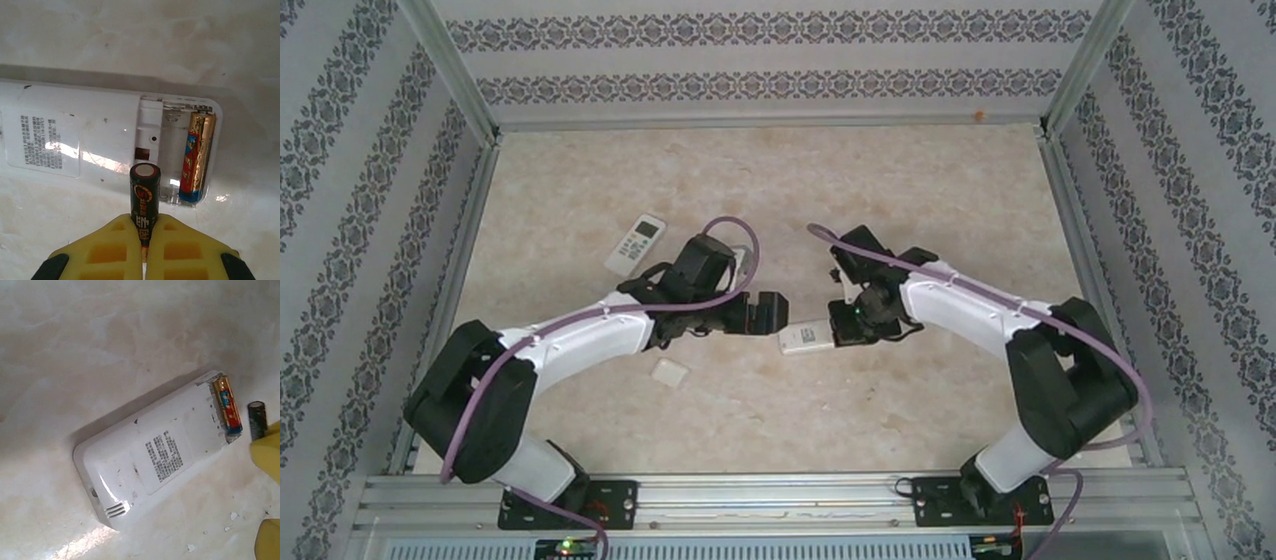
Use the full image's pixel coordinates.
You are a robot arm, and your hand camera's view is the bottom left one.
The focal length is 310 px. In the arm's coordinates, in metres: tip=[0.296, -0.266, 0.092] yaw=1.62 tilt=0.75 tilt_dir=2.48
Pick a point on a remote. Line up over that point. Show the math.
Remote: pixel (158, 452)
Spot straight below the gripper: (21, 496)
Error right in the picture ~ 0.074 m
Error up in the picture ~ 0.022 m
Picture right, in the arm's axes = (cos(yaw), sin(yaw)) = (cos(1.62), sin(1.62)) = (-0.049, 0.999)
Picture up, in the arm's axes = (-sin(yaw), cos(yaw)) = (-0.999, -0.049)
Move = error right * picture right + error up * picture up = 0.074 * (-0.049, 0.999) + 0.022 * (-0.999, -0.049) = (-0.026, 0.073) m
Goal = tip + move = (0.296, -0.266) + (-0.026, 0.073) = (0.270, -0.193) m
Distance to move = sqrt((-0.026)**2 + 0.073**2) = 0.077 m
Lined up to begin with (within 0.02 m)? 0.077 >= 0.02, so no
